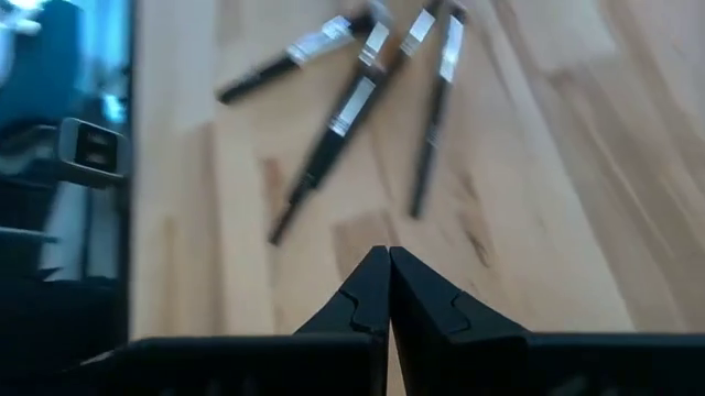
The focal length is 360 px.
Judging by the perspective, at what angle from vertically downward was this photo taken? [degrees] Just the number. 29
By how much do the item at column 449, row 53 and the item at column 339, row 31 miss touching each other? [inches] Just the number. 2
